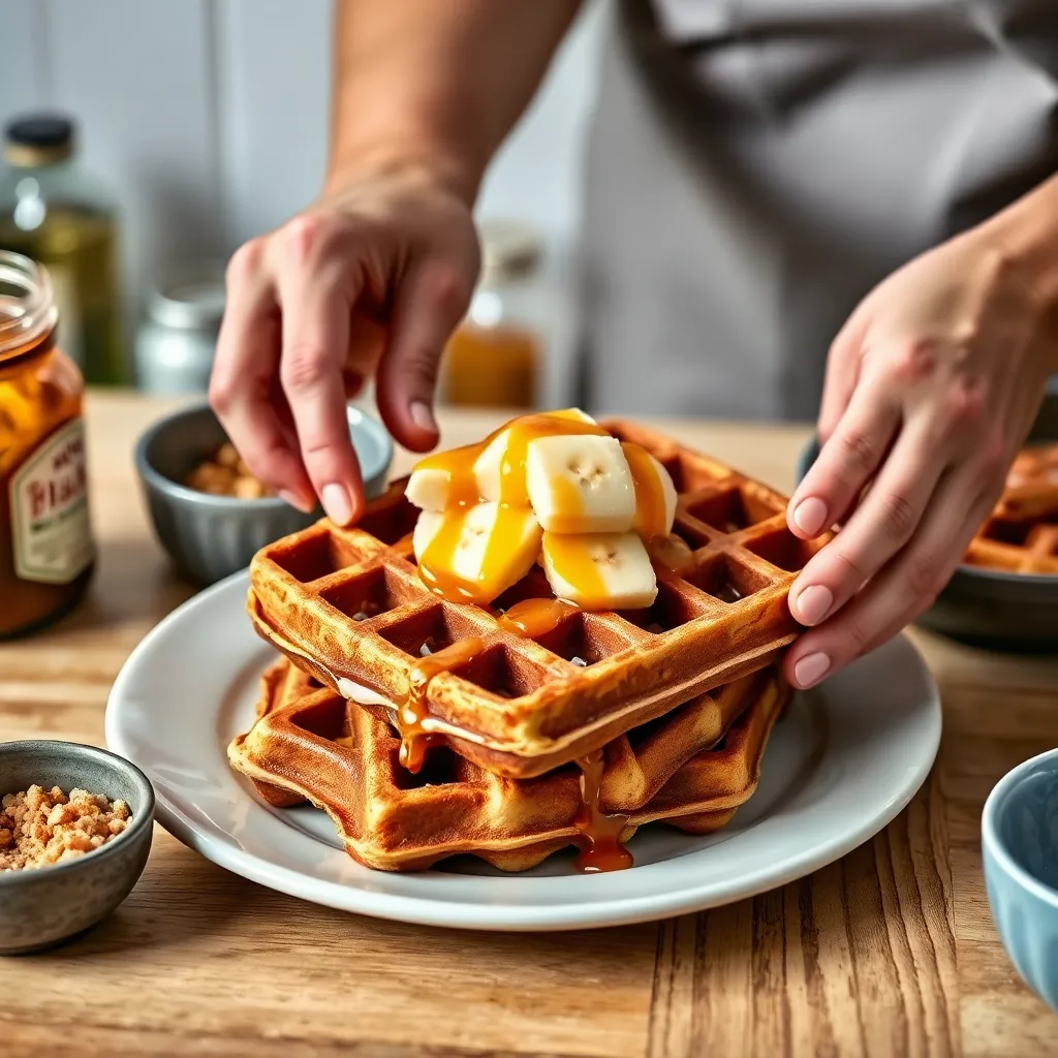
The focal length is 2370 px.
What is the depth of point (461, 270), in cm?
90.7
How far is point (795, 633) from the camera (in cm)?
78.3
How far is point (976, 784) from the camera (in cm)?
82.7
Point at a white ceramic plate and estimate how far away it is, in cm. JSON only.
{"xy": [672, 871], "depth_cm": 73.5}
